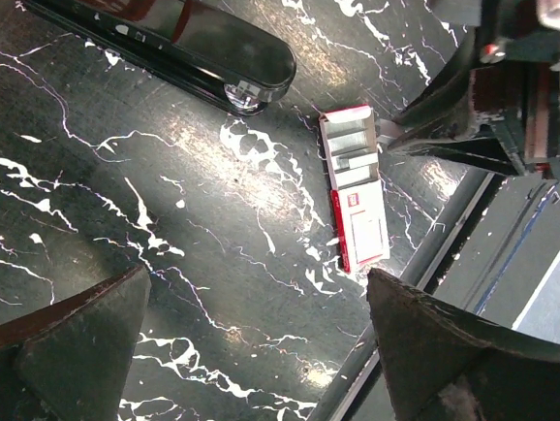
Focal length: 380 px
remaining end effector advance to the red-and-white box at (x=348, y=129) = 154 millimetres.
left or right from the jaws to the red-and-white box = Right.
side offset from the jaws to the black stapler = 30 millimetres to the left.
